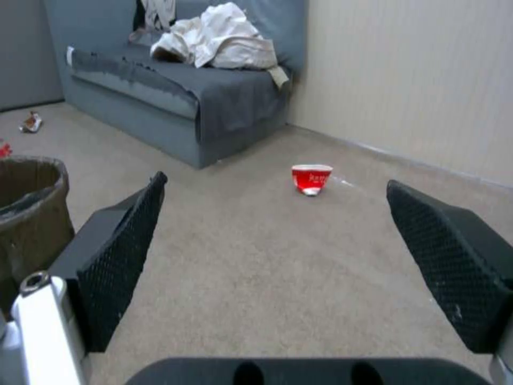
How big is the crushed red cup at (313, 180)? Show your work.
Actual size ≈ 13.0 cm
Opposite edges: (293, 180), (327, 180)
Apparent size = 327 - 293 = 34 px
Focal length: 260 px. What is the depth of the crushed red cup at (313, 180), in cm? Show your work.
Distance from the camera = focal length · actual size / apparent size = 260 · 13.0 / 34 = 99.4 cm
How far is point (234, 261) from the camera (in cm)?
72.5
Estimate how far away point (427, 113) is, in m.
1.244
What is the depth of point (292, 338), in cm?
54.8
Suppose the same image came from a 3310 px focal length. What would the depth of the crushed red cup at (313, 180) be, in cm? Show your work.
Distance from the camera = focal length · actual size / apparent size = 3310 · 13.0 / 34 = 1265.6 cm
